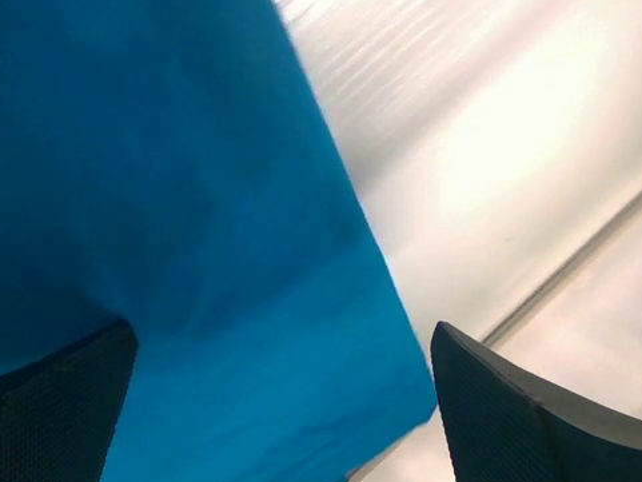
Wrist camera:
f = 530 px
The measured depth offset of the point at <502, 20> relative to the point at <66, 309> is 3 centimetres.
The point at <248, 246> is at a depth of 15 centimetres.
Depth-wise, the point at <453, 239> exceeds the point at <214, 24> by 9 centimetres.
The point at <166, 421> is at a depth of 17 centimetres.
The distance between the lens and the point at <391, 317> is 21 centimetres.
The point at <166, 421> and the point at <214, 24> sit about 13 centimetres from each other.
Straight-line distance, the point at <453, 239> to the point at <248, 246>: 9 centimetres.
